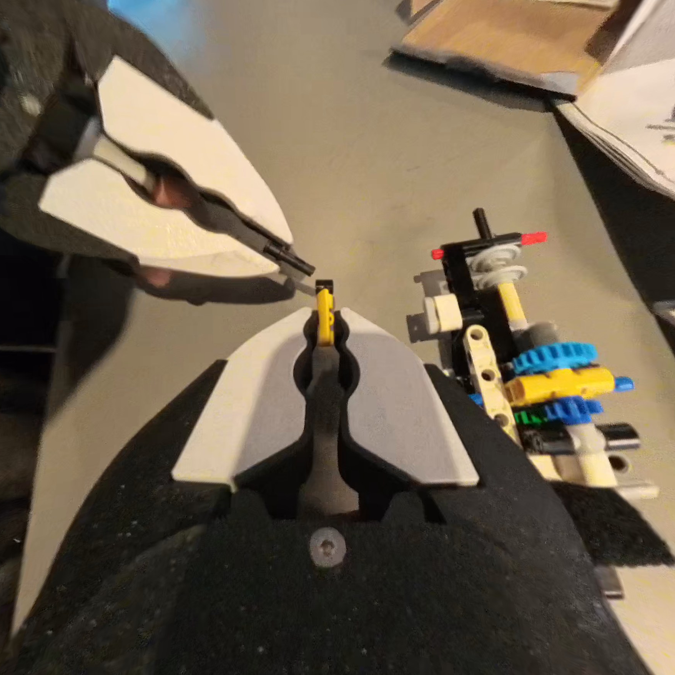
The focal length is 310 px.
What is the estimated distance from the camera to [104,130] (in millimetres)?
115

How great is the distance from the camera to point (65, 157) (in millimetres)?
123

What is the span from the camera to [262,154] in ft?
0.748

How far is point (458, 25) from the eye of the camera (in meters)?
0.235

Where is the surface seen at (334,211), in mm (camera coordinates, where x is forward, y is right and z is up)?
(200, -3, 82)

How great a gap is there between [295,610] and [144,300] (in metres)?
0.211

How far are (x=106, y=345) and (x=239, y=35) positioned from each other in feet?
1.019

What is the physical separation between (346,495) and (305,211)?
170mm

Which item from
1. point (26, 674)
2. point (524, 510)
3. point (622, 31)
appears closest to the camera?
point (26, 674)

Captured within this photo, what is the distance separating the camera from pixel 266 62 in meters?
0.264

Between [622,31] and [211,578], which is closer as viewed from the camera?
[211,578]

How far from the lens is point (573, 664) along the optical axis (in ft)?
0.136

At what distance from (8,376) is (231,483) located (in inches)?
10.05

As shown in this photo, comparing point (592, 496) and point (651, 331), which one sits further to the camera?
point (651, 331)

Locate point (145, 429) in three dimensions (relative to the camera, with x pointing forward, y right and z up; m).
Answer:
(0.072, -0.045, -0.021)

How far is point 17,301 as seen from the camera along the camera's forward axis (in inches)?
8.73

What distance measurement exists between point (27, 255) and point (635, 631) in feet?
1.300

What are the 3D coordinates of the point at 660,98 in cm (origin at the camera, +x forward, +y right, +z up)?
(17.6, 17.9, 13.3)

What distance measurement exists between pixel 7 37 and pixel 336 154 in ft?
0.535

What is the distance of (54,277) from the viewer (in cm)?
24.3

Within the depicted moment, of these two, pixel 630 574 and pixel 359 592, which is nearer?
pixel 359 592

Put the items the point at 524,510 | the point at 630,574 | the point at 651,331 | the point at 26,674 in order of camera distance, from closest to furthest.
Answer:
the point at 26,674 < the point at 524,510 < the point at 630,574 < the point at 651,331

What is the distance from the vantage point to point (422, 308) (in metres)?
0.170
